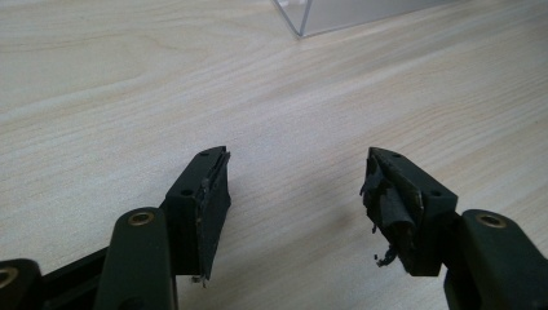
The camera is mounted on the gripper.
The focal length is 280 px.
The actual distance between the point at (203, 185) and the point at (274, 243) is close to 0.050 m.
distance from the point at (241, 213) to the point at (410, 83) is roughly 0.119 m
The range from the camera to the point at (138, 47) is 0.142 m.
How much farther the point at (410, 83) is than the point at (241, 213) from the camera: 0.043 m.
